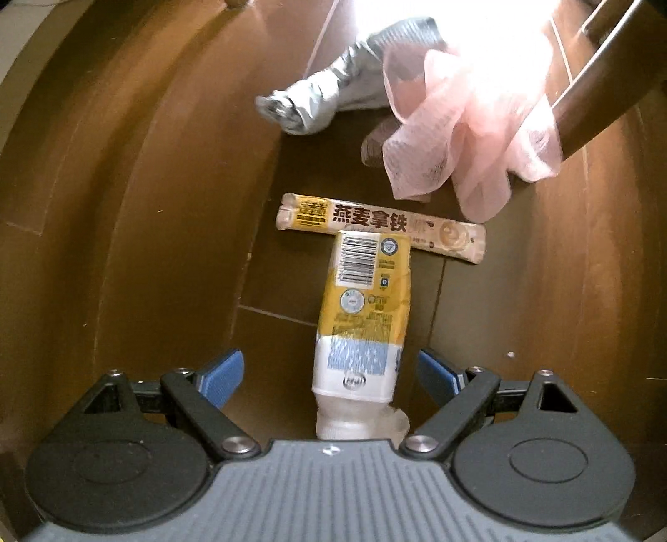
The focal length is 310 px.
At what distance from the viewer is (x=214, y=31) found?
236 mm

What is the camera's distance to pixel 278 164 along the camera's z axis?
0.220 m

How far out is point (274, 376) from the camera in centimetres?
20.7

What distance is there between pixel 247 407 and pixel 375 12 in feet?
1.248

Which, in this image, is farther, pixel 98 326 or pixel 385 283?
pixel 98 326

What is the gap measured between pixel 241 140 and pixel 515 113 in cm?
19.5

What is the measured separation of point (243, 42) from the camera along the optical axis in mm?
232

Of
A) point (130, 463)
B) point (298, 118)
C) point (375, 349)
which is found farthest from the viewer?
point (298, 118)

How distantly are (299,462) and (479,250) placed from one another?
7.47 inches

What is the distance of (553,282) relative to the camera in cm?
19.9

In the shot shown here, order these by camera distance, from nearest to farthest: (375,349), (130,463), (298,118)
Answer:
(130,463), (375,349), (298,118)

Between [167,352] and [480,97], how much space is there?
0.267 metres

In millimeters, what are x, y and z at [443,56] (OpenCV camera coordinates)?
(57, -113, 122)

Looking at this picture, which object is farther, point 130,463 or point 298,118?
point 298,118

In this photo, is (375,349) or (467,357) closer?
(375,349)

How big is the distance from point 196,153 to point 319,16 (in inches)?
7.48

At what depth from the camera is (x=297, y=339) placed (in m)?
0.207

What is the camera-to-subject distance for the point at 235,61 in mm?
231

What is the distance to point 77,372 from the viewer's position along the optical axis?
21.4 cm

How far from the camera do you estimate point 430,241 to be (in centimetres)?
19.9

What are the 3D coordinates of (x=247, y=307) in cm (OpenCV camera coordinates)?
(-5.9, 2.1, 21.2)

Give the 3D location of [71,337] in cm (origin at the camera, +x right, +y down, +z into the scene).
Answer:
(-24.7, 5.6, 21.7)

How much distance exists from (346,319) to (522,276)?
155mm
